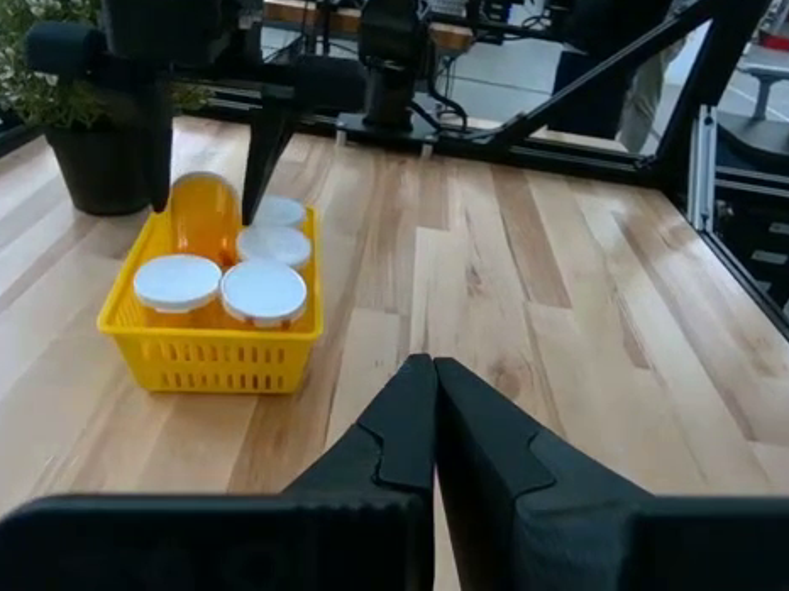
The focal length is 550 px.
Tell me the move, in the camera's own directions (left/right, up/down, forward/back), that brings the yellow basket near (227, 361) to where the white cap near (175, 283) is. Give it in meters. left by 0.025 metres / up by 0.042 metres / back by 0.011 metres
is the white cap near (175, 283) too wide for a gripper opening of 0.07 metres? no
